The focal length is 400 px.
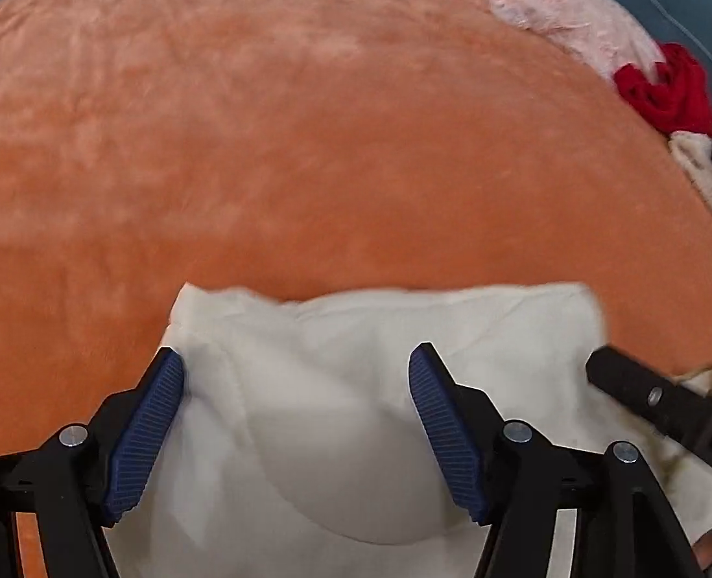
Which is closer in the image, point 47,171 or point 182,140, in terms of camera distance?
point 47,171

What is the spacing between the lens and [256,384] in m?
0.12

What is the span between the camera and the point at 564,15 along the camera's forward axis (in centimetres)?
71.1

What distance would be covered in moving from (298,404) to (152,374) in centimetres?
4.9

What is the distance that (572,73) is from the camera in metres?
0.63

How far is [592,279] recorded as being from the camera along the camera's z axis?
0.26m

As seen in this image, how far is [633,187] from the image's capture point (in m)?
0.40

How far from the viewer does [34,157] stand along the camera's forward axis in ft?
0.49

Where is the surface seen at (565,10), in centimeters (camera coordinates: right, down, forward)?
(54.8, -64.7, 70.9)

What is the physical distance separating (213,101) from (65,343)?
0.17 metres

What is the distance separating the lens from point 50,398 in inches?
4.20

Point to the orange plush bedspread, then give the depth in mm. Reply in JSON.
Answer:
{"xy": [231, 128], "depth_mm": 208}

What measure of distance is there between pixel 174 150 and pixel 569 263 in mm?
259

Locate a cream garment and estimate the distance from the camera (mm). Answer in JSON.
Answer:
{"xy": [329, 433], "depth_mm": 124}

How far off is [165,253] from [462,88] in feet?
1.07

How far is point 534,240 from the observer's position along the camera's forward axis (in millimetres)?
252

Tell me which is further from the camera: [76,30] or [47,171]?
[76,30]

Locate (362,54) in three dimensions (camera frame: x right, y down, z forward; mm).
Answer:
(12, -211, 321)

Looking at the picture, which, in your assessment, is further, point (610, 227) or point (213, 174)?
point (610, 227)
